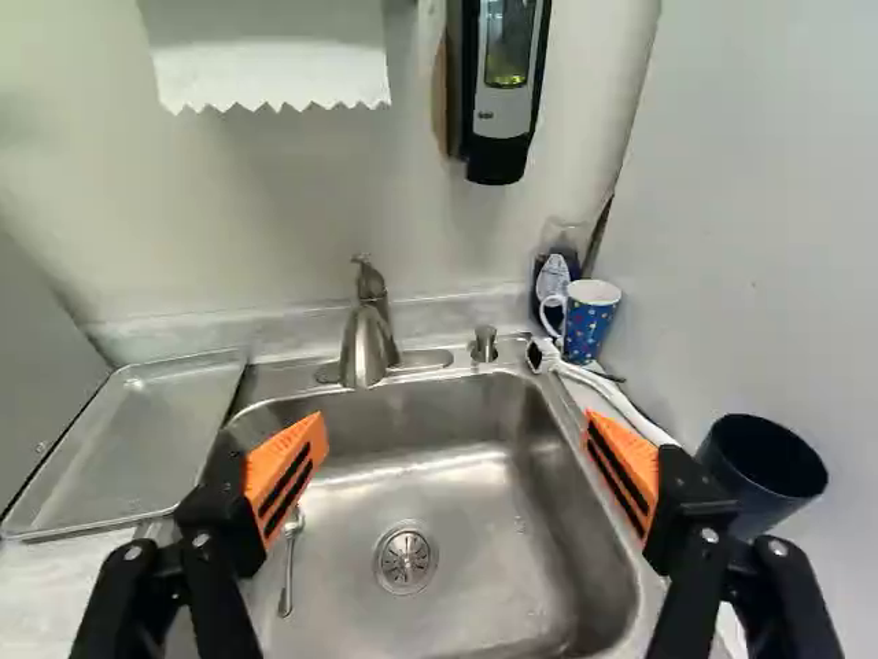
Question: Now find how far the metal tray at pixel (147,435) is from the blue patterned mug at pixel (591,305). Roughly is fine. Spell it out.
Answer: seventy-three centimetres

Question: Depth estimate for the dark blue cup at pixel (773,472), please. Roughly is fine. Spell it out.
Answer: thirty-one centimetres

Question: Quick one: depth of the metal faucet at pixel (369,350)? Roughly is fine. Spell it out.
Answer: thirty-six centimetres

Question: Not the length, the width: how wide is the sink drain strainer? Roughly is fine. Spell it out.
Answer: ten centimetres

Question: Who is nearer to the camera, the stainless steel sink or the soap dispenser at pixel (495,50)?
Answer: the soap dispenser

